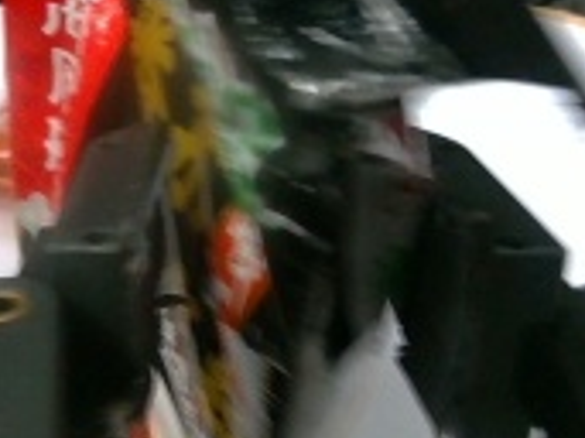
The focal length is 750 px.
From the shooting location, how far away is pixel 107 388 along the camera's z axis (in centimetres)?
7.9

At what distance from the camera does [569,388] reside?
70mm

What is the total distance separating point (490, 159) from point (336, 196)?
0.336 meters

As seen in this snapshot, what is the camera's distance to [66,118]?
6.37 inches

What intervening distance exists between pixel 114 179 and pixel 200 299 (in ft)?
0.081

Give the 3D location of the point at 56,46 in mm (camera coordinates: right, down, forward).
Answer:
(-53, -39, 160)

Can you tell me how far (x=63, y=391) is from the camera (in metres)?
0.061

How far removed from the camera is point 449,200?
0.083 meters

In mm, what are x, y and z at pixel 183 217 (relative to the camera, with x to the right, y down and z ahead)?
(-15, 0, 97)

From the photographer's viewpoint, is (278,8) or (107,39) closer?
(278,8)

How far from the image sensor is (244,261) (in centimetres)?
10.2

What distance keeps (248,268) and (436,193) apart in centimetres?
3.1

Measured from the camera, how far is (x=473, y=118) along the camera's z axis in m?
0.428

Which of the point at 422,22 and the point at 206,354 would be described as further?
the point at 206,354

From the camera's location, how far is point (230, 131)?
0.337 ft

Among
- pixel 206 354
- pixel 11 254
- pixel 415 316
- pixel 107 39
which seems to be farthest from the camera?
pixel 11 254

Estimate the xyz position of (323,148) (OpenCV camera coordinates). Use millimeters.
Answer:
(3, -8, 85)

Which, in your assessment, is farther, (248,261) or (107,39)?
(107,39)

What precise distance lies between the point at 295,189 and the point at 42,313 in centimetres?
3.0

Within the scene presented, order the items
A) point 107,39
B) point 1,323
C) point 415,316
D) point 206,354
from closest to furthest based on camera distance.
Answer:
point 1,323 < point 415,316 < point 206,354 < point 107,39

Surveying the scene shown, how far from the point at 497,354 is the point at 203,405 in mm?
62

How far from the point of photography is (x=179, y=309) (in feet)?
0.360
